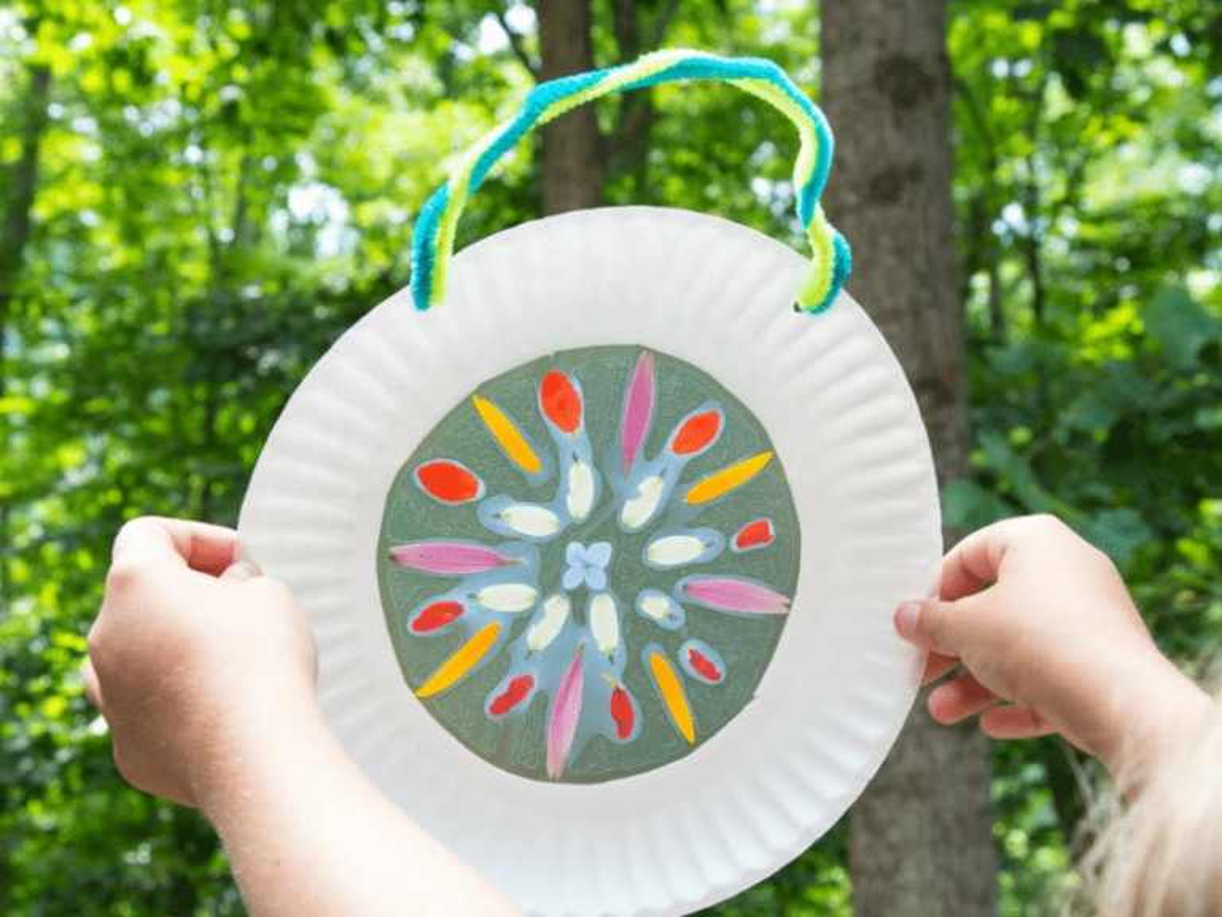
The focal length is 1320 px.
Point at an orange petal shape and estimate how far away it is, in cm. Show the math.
Location: (726, 479)
Endpoints: (684, 502), (770, 456)
Size in the image = sqrt((770 - 684)^2 + (502 - 456)^2) = 98 px
Physical size ≈ 3.3 cm
Depth = focal length * physical size / size in the image = 1320 * 3.3 / 98 = 44.4 cm
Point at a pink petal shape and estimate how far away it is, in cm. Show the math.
Location: (564, 717)
Endpoints: (552, 779), (579, 643)
Size in the image = sqrt((579 - 552)^2 + (779 - 643)^2) = 139 px
Physical size ≈ 4.7 cm
Depth = focal length * physical size / size in the image = 1320 * 4.7 / 139 = 44.6 cm
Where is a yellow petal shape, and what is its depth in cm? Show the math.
Location: (673, 696)
Endpoints: (654, 653), (692, 741)
Size in the image = sqrt((692 - 654)^2 + (741 - 653)^2) = 96 px
Physical size ≈ 3.3 cm
Depth = focal length * physical size / size in the image = 1320 * 3.3 / 96 = 45.4 cm
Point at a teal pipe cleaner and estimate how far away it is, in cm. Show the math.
Location: (624, 81)
Endpoints: (427, 202), (831, 145)
Size in the image = sqrt((831 - 427)^2 + (202 - 145)^2) = 408 px
Physical size ≈ 12.4 cm
Depth = focal length * physical size / size in the image = 1320 * 12.4 / 408 = 40.1 cm
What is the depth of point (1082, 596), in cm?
42.4
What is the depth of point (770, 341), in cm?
42.5
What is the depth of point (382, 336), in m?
0.408
